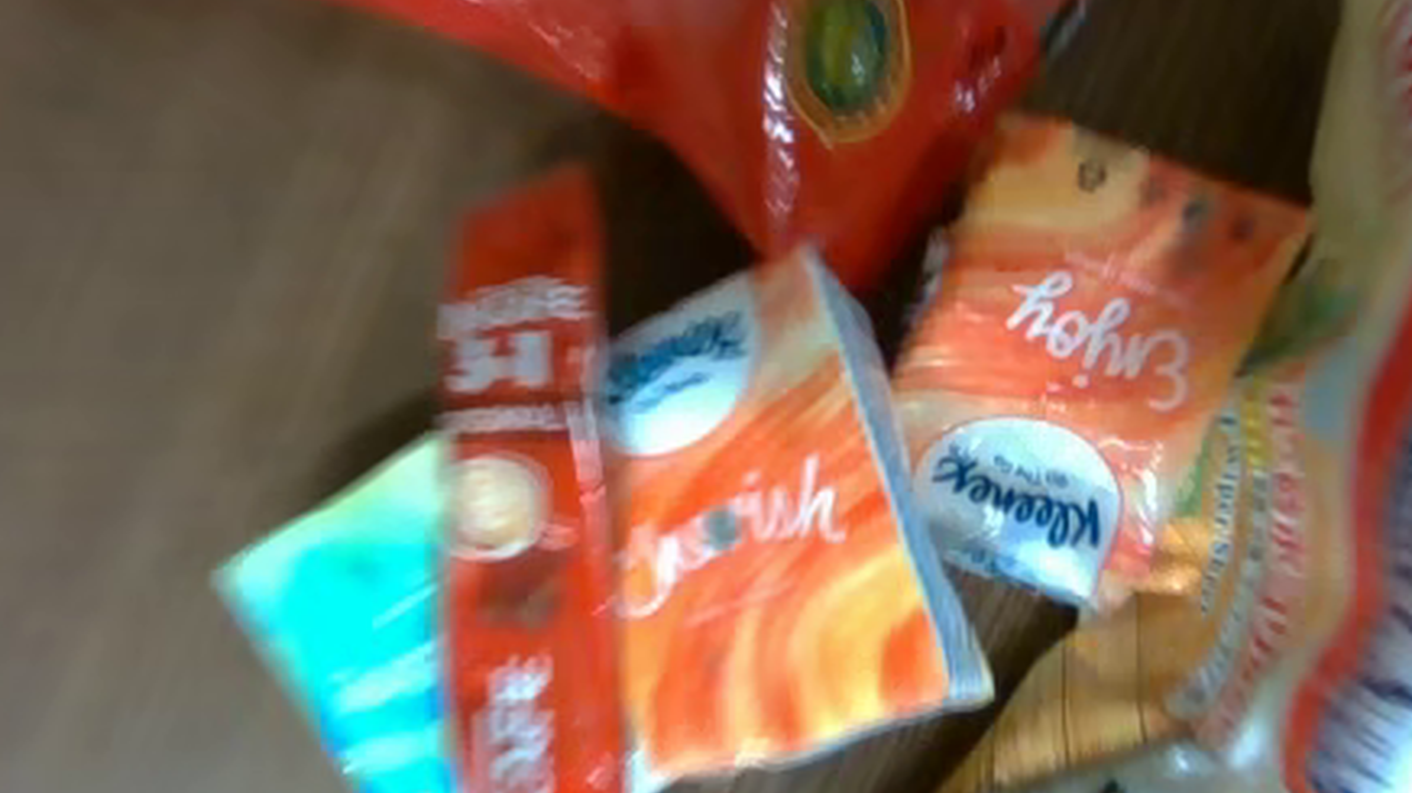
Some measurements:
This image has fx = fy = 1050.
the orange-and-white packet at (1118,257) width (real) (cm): 5.0
